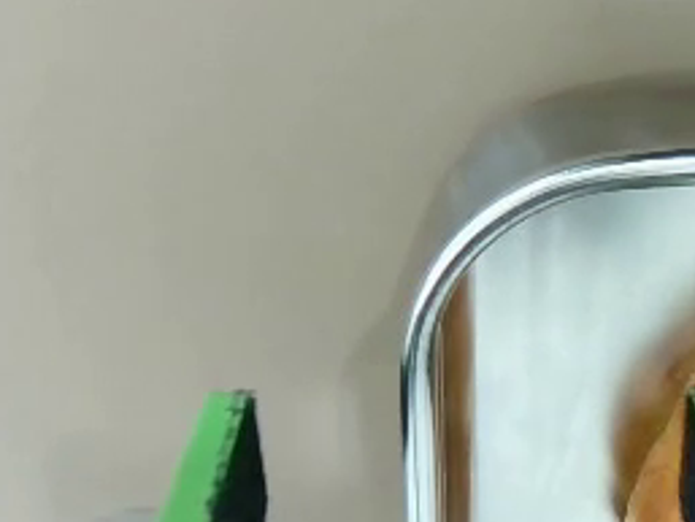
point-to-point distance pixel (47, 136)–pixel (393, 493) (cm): 10.9
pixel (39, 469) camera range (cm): 22.4
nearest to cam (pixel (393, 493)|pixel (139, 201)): pixel (139, 201)
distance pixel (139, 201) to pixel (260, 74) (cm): 3.6
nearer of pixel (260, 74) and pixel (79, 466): pixel (260, 74)
